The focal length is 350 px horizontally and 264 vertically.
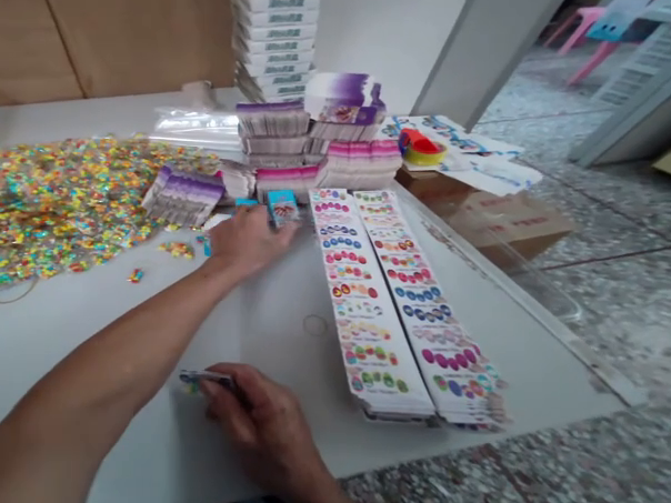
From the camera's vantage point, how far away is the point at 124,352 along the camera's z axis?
0.830 feet

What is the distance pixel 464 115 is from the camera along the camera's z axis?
4.678 feet

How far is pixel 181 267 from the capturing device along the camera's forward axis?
1.577ft

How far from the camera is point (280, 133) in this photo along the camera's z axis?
1.918ft

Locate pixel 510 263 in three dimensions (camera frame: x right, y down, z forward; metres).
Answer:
(0.427, 0.027, 1.136)

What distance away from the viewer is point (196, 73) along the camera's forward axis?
2.963ft

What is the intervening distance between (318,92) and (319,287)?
1.292 feet

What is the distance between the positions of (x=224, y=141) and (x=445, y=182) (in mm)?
659

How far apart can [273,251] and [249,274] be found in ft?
0.164

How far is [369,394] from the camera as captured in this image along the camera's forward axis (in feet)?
1.241

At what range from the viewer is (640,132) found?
6.788 feet

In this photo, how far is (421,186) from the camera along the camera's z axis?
3.440 ft

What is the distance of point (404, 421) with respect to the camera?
1.316 feet

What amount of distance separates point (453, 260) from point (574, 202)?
69.12 inches

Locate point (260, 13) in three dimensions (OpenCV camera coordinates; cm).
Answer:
(-12.7, -59.6, 58.3)

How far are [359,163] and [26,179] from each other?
0.507 m

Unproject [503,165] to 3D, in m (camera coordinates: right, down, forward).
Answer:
(0.436, -0.322, 1.125)
